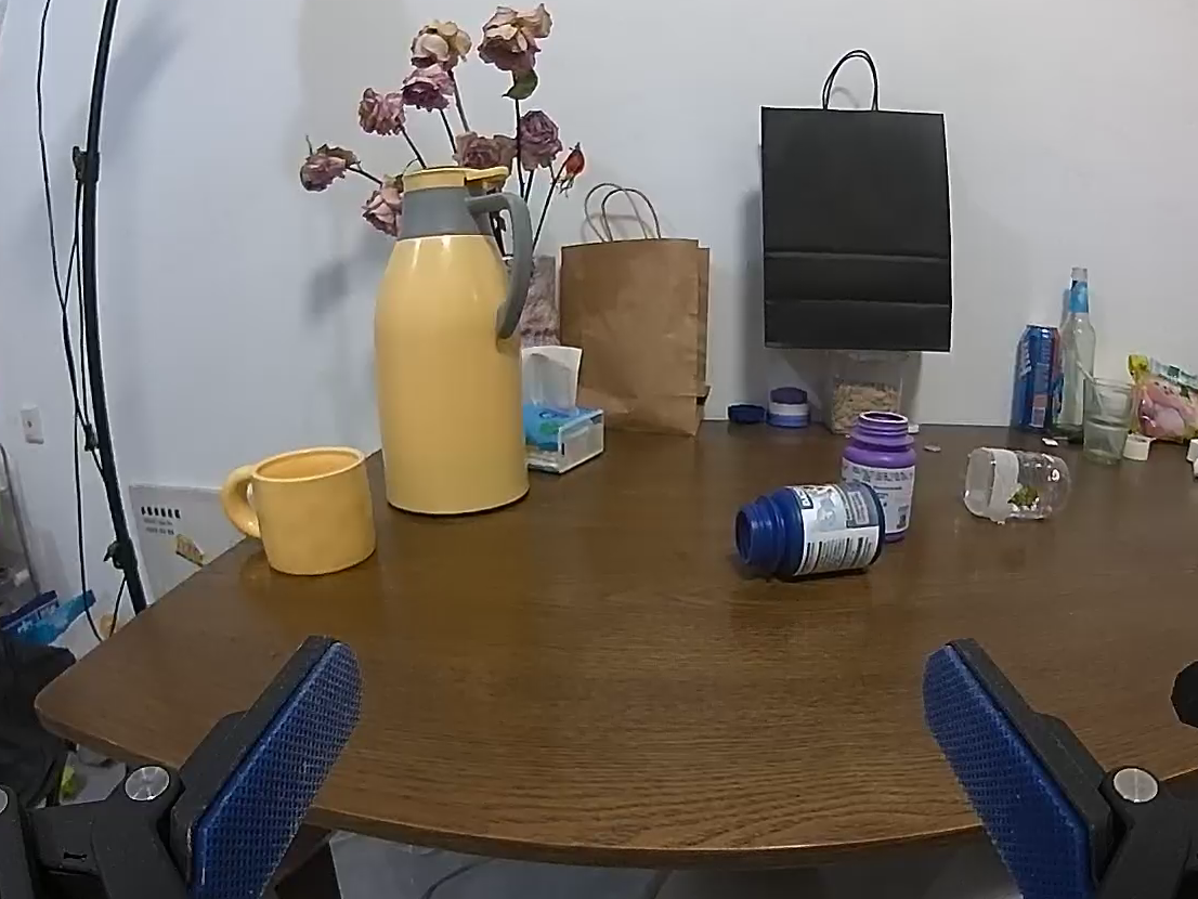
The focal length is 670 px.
Prompt: Tell me how wide the blue bottle at (828,528) is. Roughly is fine.
Response: 0.06 meters

Prompt: Between the tall yellow jug and the yellow mug, which is further from where the shot was taken?
Response: the tall yellow jug

Prompt: Please tell me whether the tissue box at (563,440) or the purple bottle at (882,455) is farther from the camera.
Response: the tissue box

